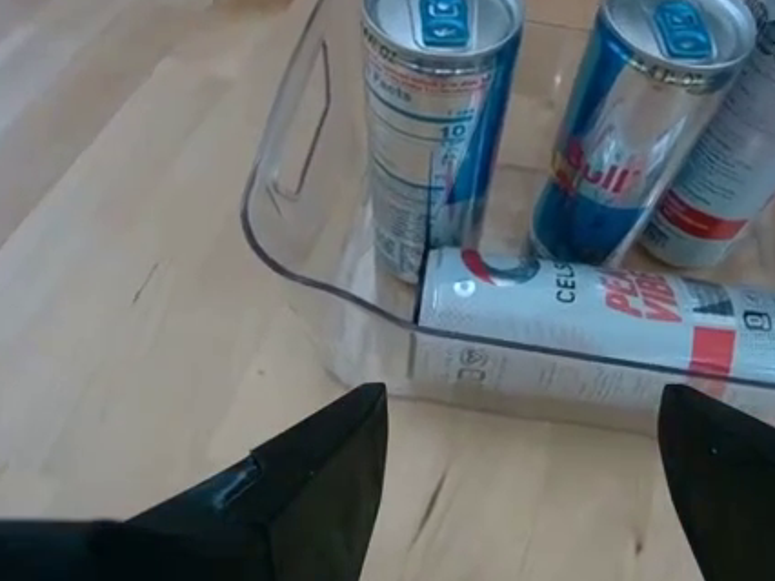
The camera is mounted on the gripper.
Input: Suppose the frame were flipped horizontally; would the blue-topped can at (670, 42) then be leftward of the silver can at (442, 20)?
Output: yes
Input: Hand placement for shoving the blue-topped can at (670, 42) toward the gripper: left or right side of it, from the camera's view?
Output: right
